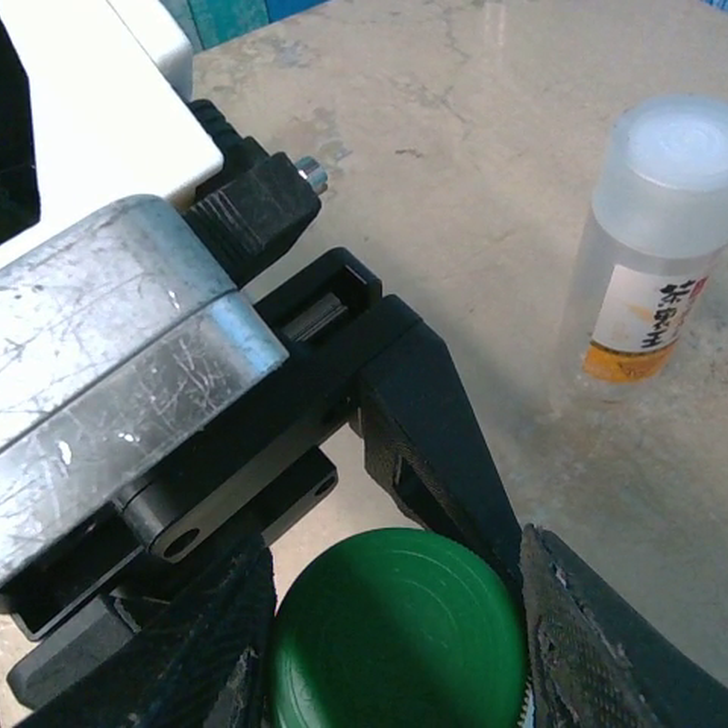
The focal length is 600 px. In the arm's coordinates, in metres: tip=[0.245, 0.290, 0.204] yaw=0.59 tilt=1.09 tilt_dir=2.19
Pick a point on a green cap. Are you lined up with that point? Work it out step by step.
Green cap: pixel (399, 633)
Where the gripper would land if it went straight down: (397, 563)
Gap right in the image ≈ 0.001 m
Gap up in the image ≈ -0.011 m
Image right, in the arm's axes = (cos(yaw), sin(yaw)) = (cos(0.59), sin(0.59)) = (0.831, 0.556)
Image up, in the arm's axes = (-sin(yaw), cos(yaw)) = (-0.556, 0.831)
Move = gap right * image right + gap up * image up = 0.001 * (0.831, 0.556) + (-0.011) * (-0.556, 0.831) = (0.007, -0.009) m
Target = tip + move = (0.245, 0.290) + (0.007, -0.009) = (0.252, 0.281) m
Distance to move = sqrt(0.007^2 + (-0.009)^2) = 0.011 m
Lined up (within 0.02 m)? 0.011 < 0.02, so yes
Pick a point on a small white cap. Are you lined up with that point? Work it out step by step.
Small white cap: pixel (689, 158)
Where the gripper would land if it went straight down: (397, 563)
Gap right in the image ≈ 0.103 m
Gap up in the image ≈ 0.155 m
Image right, in the arm's axes = (cos(yaw), sin(yaw)) = (cos(0.59), sin(0.59)) = (0.831, 0.556)
Image up, in the arm's axes = (-sin(yaw), cos(yaw)) = (-0.556, 0.831)
Move = gap right * image right + gap up * image up = 0.103 * (0.831, 0.556) + 0.155 * (-0.556, 0.831) = (-0.001, 0.186) m
Target = tip + move = (0.245, 0.290) + (-0.001, 0.186) = (0.244, 0.476) m
Distance to move = sqrt((-0.001)^2 + 0.186^2) = 0.186 m
Lined up (within 0.02 m)? 0.186 >= 0.02, so no
